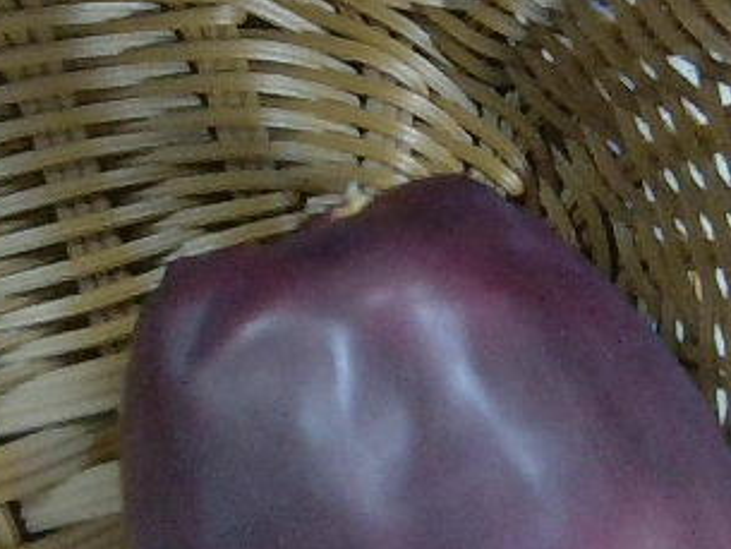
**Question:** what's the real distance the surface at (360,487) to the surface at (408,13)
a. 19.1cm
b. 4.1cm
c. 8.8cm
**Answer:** c

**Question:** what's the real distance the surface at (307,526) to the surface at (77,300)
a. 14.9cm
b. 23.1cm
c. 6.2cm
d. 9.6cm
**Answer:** c

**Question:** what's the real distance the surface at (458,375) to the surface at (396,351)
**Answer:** 0.8cm

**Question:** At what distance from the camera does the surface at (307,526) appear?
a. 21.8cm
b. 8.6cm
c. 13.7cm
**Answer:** c

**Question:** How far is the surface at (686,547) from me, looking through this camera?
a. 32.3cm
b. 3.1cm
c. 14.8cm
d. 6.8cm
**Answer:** c

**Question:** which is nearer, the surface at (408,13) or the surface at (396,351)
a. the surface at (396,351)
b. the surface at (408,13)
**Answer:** a

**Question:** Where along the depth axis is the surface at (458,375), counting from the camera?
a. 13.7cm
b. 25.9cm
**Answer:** a

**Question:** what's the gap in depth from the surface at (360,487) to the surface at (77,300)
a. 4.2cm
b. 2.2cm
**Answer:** a

